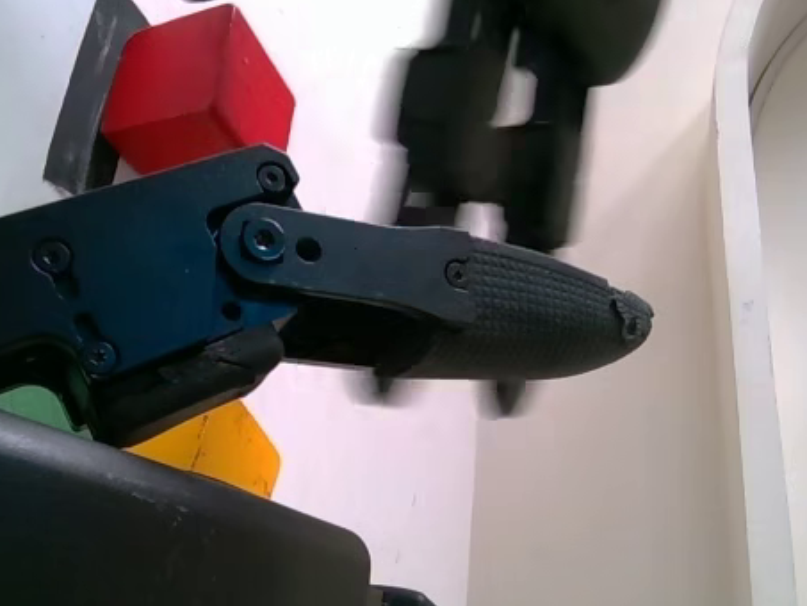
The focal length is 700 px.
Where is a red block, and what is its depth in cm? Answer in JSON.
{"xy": [200, 91], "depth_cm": 21.9}
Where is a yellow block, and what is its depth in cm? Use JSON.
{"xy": [223, 444], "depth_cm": 20.6}
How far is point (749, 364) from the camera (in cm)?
63.9
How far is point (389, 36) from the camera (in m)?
0.496
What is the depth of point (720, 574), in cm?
65.9
